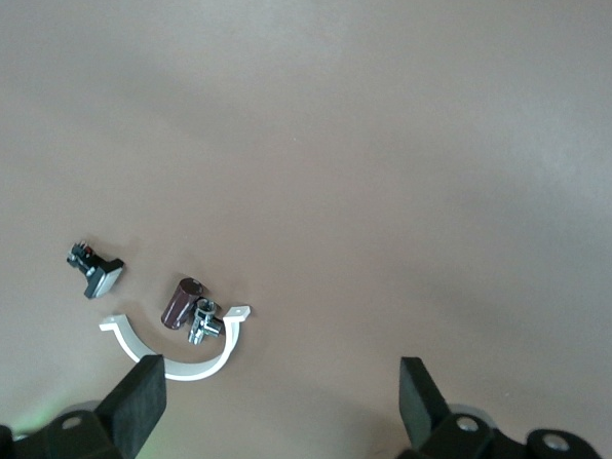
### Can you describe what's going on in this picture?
A few small objects lie on a plain greyish-beige surface, grouped toward the lower left, including a curved piece, a cylinder, a shiny metal fitting and a small dark part with a knob-like end. Two dark gripper fingers reach in from the bottom of the view. The rest of the surface is bare.

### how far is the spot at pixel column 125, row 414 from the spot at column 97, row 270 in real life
40.5cm

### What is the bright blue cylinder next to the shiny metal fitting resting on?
The cylinder is actually dark brown, not bright blue, and it is resting on the plain greyish-beige surface.

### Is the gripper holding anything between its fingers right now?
No, the gripper's fingers are open with nothing held between them.

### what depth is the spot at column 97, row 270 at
47.5cm

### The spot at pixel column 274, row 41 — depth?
37.5cm

